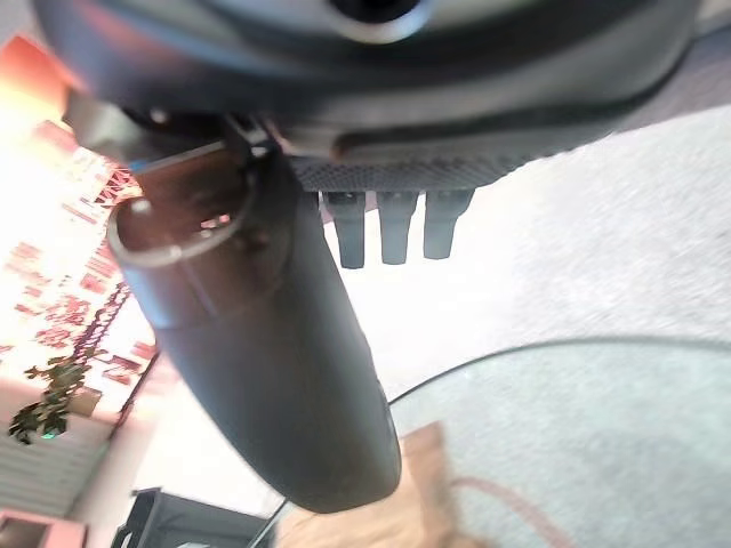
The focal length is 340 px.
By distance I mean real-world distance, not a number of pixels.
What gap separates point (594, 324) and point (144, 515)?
900 millimetres

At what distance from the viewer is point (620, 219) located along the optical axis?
1.825ft

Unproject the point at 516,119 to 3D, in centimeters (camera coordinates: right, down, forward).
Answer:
(2.2, -2.5, 5.0)

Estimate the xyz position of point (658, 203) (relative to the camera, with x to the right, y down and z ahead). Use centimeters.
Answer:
(45.0, -13.0, 52.0)

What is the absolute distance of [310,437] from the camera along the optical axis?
78 mm

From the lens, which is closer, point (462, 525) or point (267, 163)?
point (267, 163)

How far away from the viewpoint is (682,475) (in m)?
0.356

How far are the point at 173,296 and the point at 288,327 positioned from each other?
0.065ft

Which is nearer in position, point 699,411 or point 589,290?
point 699,411

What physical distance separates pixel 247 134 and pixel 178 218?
0.018 m

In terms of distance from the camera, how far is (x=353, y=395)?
81mm

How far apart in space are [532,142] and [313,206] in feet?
0.131

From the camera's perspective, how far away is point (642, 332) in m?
0.451

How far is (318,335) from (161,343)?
0.029m

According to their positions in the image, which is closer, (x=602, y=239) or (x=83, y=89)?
(x=83, y=89)

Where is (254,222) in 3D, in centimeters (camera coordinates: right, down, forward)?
(-1.8, -1.1, 5.6)

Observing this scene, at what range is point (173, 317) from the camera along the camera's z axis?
0.058 m

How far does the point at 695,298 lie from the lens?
16.64 inches

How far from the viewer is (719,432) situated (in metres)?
0.349

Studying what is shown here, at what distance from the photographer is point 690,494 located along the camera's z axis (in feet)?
1.127

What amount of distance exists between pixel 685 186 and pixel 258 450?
2.232ft

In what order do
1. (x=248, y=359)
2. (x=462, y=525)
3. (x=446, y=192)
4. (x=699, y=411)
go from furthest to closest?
(x=699, y=411)
(x=462, y=525)
(x=446, y=192)
(x=248, y=359)

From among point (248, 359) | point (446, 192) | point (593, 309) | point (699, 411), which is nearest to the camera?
point (248, 359)
